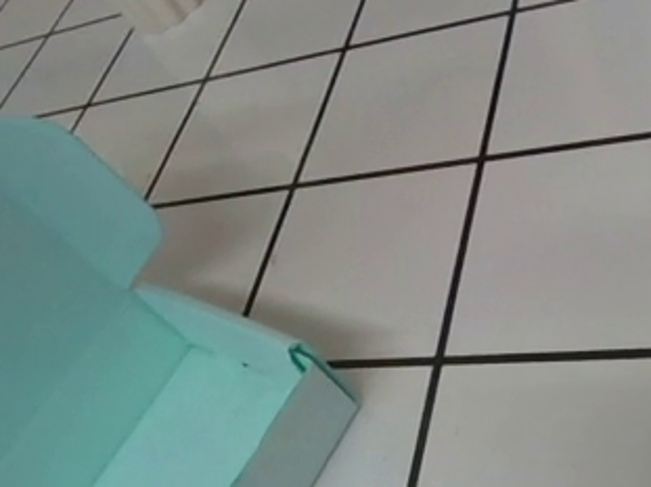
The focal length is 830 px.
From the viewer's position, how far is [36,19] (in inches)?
28.12

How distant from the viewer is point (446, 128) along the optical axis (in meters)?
0.382

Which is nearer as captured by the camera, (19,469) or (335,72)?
(19,469)

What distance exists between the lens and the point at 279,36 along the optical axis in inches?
20.02

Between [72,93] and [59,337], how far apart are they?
0.309m

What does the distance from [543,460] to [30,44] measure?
22.42 inches

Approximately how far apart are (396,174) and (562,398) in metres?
0.147

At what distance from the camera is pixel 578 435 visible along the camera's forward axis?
25.7 centimetres

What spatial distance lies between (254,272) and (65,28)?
37.7 cm

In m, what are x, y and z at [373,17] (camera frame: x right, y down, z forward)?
(0.028, -0.127, 0.471)

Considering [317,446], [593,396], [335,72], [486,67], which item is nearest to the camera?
[593,396]

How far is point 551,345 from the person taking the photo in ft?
0.928

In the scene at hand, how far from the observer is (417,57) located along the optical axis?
42.7 cm

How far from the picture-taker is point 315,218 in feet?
1.275

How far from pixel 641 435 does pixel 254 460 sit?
12.3cm

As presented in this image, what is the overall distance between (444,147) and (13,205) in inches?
6.98

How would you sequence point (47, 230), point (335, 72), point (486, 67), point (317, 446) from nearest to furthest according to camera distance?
point (317, 446) → point (47, 230) → point (486, 67) → point (335, 72)

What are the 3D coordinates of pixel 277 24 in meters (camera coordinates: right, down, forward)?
(-0.028, -0.134, 0.519)

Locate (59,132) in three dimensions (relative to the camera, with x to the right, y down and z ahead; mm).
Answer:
(-91, -38, 306)

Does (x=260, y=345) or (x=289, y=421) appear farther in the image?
(x=260, y=345)

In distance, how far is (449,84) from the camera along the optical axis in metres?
0.401

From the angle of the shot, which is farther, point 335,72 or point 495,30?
point 335,72

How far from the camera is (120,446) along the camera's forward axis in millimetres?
359
